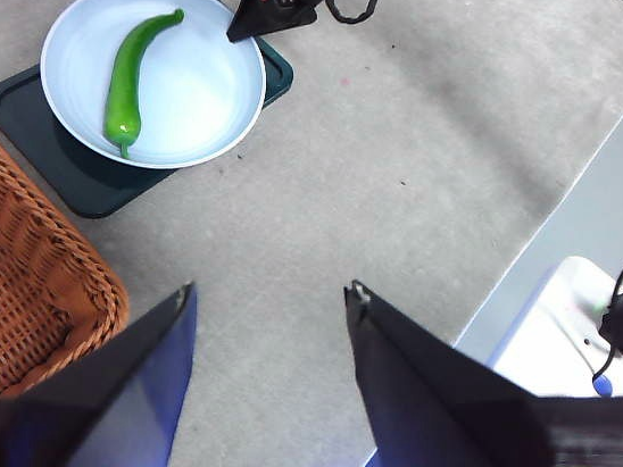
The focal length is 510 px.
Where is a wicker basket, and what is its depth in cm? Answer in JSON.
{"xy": [6, 305], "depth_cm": 37.9}
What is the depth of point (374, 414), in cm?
10.9
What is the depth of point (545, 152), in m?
0.576
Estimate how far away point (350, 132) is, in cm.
53.5
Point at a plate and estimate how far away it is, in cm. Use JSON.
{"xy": [202, 81], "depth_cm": 52.1}
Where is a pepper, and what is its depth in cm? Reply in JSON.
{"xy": [122, 125], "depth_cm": 44.4}
